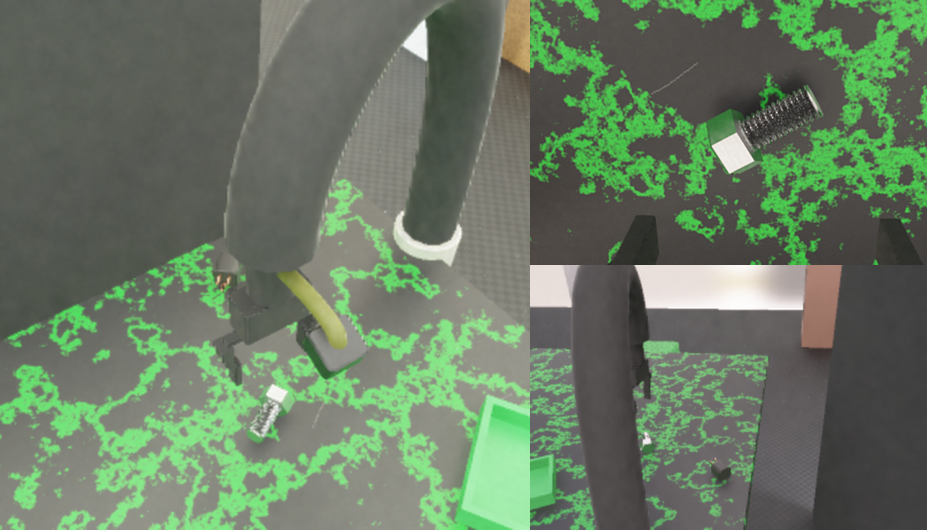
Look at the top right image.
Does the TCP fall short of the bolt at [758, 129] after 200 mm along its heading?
no
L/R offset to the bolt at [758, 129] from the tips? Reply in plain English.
Centering the tool tip on the bolt at [758, 129] calls for a sideways translation of 4 mm left.
